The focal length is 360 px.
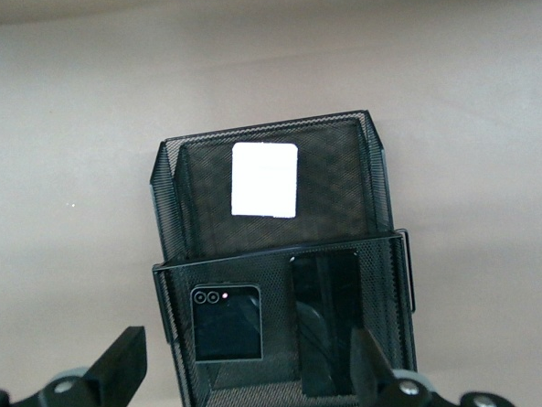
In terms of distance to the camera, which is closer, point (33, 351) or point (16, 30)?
point (16, 30)

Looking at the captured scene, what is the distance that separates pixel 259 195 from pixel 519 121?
36.3 cm

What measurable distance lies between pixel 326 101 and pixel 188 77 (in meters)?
0.189

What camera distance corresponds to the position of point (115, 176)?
49.8cm

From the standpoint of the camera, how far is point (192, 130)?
48.8cm

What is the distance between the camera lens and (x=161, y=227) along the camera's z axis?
14.80 inches

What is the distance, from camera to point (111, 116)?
49.0 centimetres

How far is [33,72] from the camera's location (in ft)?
1.606

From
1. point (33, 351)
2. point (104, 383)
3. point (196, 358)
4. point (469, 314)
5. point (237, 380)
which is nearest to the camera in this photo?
point (104, 383)

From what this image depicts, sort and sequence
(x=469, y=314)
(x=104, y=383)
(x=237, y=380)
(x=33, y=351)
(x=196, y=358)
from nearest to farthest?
(x=104, y=383), (x=196, y=358), (x=237, y=380), (x=469, y=314), (x=33, y=351)

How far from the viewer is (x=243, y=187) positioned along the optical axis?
41.1 centimetres

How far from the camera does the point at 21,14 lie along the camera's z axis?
1.583ft

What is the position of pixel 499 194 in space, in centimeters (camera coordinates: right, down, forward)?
(31.1, -1.2, 47.4)

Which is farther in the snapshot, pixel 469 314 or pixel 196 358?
pixel 469 314

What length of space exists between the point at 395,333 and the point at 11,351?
556mm

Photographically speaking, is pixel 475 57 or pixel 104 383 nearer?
pixel 104 383

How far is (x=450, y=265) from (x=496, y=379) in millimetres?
183

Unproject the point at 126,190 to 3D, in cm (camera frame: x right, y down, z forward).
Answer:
(-20.3, -1.8, 50.0)

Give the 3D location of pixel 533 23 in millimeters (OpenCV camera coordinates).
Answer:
(338, -232, 451)

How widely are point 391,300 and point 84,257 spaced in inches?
16.67

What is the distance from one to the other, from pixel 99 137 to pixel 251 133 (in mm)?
214

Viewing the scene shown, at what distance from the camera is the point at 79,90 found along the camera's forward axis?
1.604 ft

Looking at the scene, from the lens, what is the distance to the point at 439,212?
0.480m
